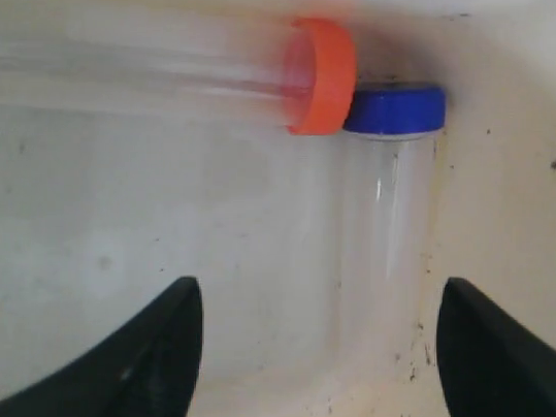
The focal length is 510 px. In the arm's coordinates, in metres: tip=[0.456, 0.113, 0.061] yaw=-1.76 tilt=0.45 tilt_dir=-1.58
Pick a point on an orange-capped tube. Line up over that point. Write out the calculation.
Orange-capped tube: at (72, 54)
Going straight down, the gripper lands at: (244, 225)
Offset right in the picture ≈ -0.046 m
Offset up in the picture ≈ 0.056 m
Picture right, in the arm's axes = (cos(yaw), sin(yaw)) = (cos(-1.76), sin(-1.76)) = (-0.188, -0.982)
Picture up, in the arm's axes = (-sin(yaw), cos(yaw)) = (0.982, -0.188)
Move = offset right · picture right + offset up · picture up = -0.046 · (-0.188, -0.982) + 0.056 · (0.982, -0.188) = (0.064, 0.035) m
New position = tip + move = (0.456, 0.113) + (0.064, 0.035) = (0.520, 0.148) m
Distance to move = √(0.064² + 0.035²) = 0.073 m
Lined up already (within 0.02 m)? 0.073 ≥ 0.02, so no
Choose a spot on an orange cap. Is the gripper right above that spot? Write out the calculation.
Orange cap: at (322, 52)
Going straight down, the gripper lands at: (244, 225)
Offset right in the picture ≈ 0.019 m
Offset up in the picture ≈ 0.059 m
Picture right, in the arm's axes = (cos(yaw), sin(yaw)) = (cos(-1.76), sin(-1.76)) = (-0.188, -0.982)
Picture up, in the arm's axes = (-sin(yaw), cos(yaw)) = (0.982, -0.188)
Move = offset right · picture right + offset up · picture up = 0.019 · (-0.188, -0.982) + 0.059 · (0.982, -0.188) = (0.054, -0.030) m
New position = tip + move = (0.456, 0.113) + (0.054, -0.030) = (0.510, 0.083) m
Distance to move = √(0.054² + (-0.030)²) = 0.062 m
Lined up (within 0.02 m)? 0.062 ≥ 0.02, so no
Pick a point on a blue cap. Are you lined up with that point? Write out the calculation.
Blue cap: at (395, 108)
Going straight down, the gripper lands at: (244, 225)
Offset right in the picture ≈ 0.043 m
Offset up in the picture ≈ 0.042 m
Picture right, in the arm's axes = (cos(yaw), sin(yaw)) = (cos(-1.76), sin(-1.76)) = (-0.188, -0.982)
Picture up, in the arm's axes = (-sin(yaw), cos(yaw)) = (0.982, -0.188)
Move = offset right · picture right + offset up · picture up = 0.043 · (-0.188, -0.982) + 0.042 · (0.982, -0.188) = (0.033, -0.050) m
New position = tip + move = (0.456, 0.113) + (0.033, -0.050) = (0.489, 0.063) m
Distance to move = √(0.033² + (-0.050)²) = 0.060 m
Lined up (within 0.02 m)? 0.060 ≥ 0.02, so no
